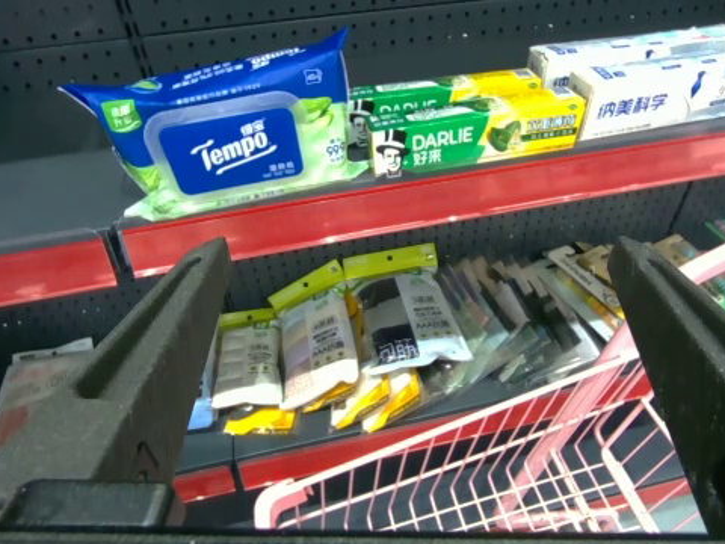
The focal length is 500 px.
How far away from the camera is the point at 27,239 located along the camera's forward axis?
0.395 m

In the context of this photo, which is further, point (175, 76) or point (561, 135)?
point (561, 135)

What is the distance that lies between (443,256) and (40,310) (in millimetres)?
649

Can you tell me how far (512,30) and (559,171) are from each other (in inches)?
12.50

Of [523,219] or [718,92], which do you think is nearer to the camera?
[718,92]

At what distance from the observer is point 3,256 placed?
1.268 ft

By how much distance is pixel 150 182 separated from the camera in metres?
0.378

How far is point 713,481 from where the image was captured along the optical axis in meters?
0.085

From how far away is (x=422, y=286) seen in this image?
2.576 ft

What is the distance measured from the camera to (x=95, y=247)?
400 mm

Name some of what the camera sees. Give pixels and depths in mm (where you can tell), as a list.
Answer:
- white boxes [653, 83]: 450 mm
- wipes [222, 129]: 370 mm
- cart [532, 452]
- green boxes [458, 129]: 427 mm

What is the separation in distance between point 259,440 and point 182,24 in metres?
0.561

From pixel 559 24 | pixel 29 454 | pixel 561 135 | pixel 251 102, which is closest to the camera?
pixel 29 454

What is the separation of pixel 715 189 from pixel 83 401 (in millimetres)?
1087

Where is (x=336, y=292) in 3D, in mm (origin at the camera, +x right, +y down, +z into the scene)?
(-42, 33, 812)

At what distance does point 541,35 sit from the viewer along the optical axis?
0.683 meters

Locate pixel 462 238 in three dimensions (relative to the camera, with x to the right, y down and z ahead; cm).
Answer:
(17.6, -5.9, 85.8)

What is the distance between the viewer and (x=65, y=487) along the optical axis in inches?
2.61
